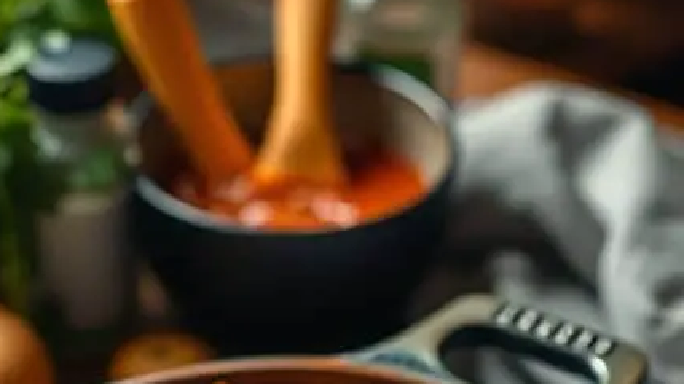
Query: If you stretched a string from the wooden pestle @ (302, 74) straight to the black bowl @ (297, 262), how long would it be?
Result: 0.12m.
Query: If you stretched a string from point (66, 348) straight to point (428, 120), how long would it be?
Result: 0.19m.
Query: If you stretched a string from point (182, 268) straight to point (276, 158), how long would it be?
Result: 0.08m.
